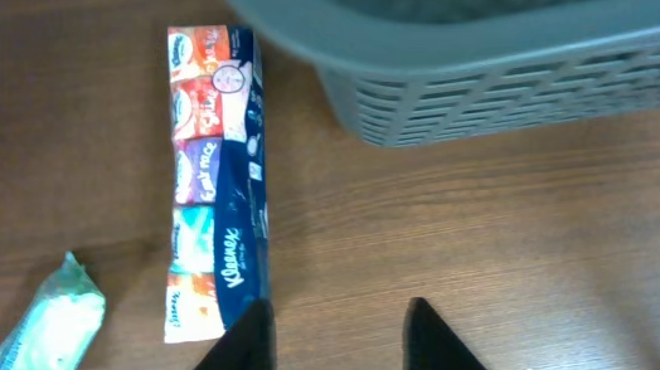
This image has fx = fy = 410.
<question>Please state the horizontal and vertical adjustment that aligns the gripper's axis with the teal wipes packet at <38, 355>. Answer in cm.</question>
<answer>25.4 cm to the left; 19.9 cm down.</answer>
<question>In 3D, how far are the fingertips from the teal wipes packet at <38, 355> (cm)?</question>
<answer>35.8 cm.</answer>
